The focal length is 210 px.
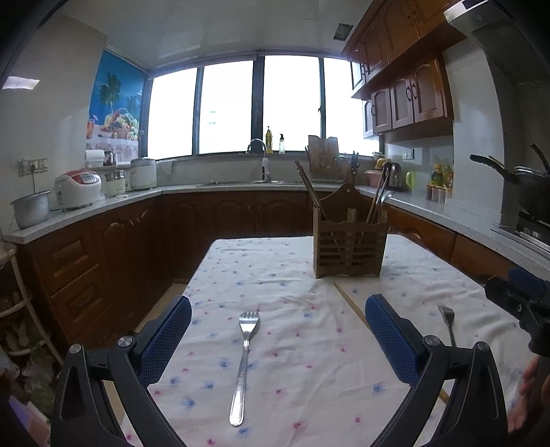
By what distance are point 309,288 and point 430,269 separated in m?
0.290

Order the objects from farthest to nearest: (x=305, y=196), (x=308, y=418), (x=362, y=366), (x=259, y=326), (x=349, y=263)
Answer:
(x=305, y=196), (x=349, y=263), (x=259, y=326), (x=362, y=366), (x=308, y=418)

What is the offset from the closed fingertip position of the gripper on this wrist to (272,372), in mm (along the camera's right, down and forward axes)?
(-6, 113, 66)

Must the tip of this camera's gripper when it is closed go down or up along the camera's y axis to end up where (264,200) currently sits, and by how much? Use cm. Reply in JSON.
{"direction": "up", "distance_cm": 21.0}

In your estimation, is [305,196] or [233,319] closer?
[233,319]

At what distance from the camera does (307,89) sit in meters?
1.712

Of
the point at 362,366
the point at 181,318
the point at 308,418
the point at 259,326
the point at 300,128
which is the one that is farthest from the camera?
the point at 300,128

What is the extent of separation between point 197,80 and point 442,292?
2.343 meters

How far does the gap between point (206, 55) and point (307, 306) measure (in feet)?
7.472

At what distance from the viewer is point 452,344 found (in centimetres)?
18.5

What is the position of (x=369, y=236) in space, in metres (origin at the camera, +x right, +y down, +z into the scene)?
(0.169, 0.011, 0.392)

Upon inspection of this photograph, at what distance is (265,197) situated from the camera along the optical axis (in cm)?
130.6

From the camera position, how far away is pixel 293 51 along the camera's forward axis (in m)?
1.572

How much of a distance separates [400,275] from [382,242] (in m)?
0.082

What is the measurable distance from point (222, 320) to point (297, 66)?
7.082 feet

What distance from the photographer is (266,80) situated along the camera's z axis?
66.31 inches

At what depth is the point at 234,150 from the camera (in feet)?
6.068

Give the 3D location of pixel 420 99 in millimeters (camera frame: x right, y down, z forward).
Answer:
(839, -774, 934)

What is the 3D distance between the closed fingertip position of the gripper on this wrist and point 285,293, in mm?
237

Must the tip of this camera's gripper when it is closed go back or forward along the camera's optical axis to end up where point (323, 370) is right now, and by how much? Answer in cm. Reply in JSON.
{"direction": "forward", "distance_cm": 6.4}

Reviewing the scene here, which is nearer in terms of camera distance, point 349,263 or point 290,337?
point 290,337

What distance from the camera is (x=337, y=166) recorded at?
1.695 metres

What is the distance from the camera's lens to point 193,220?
54.68 inches

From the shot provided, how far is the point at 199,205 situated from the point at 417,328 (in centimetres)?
135.8

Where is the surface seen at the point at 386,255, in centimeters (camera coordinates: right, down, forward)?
(26.8, 6.2, 50.0)

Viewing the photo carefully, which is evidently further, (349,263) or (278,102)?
(278,102)

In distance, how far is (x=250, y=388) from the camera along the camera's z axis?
0.575 feet
